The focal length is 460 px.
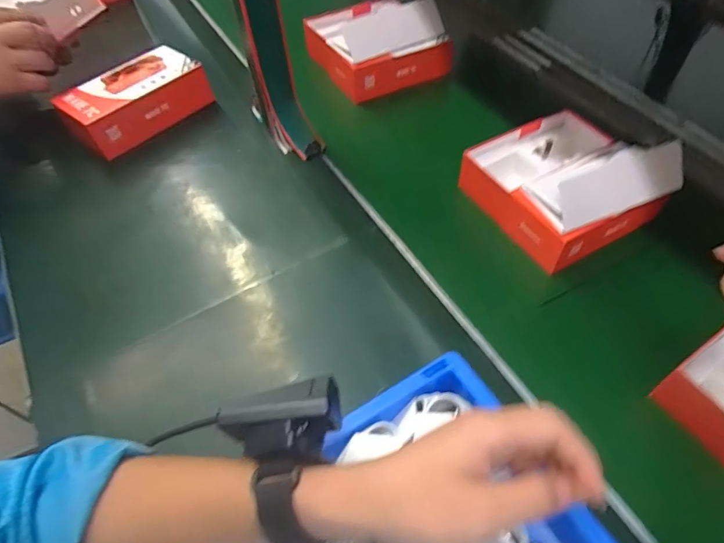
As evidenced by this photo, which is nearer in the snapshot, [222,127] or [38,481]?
[38,481]

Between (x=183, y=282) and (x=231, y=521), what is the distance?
0.340 meters

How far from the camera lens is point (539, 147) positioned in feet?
1.957

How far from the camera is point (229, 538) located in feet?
0.854

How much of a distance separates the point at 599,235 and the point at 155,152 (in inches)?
23.49

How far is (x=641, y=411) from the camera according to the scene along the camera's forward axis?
1.508ft

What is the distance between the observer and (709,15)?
37.56 inches

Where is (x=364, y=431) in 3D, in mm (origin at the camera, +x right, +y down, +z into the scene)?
(2, 120, 334)

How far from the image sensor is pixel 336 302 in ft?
1.675

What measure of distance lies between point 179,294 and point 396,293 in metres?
0.243

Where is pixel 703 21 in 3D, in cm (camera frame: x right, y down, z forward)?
(73.7, -53.8, 96.7)

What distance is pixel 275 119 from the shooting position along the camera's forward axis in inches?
26.37

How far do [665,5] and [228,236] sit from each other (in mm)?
1117

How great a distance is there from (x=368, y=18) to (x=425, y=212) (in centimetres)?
34.1

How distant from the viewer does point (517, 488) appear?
0.217 meters

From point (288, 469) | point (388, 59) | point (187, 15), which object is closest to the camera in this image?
point (288, 469)

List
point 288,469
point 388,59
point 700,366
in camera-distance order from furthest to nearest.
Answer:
point 388,59, point 700,366, point 288,469

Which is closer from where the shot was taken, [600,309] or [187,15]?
[600,309]

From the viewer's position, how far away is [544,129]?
61.2 centimetres

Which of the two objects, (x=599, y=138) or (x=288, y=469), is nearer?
(x=288, y=469)

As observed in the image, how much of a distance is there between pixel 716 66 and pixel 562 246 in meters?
0.885

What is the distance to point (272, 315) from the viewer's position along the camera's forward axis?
1.639ft

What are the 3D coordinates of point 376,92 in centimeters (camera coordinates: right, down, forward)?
(2.6, -27.6, 74.0)
